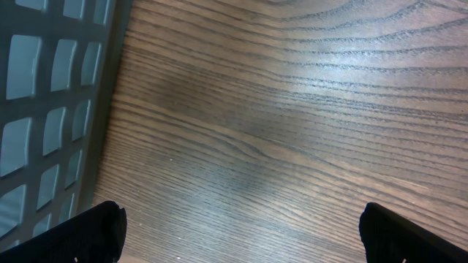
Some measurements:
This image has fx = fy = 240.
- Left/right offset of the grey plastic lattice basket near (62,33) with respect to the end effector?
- 8 centimeters left
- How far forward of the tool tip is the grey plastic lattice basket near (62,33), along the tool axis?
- 4 centimeters
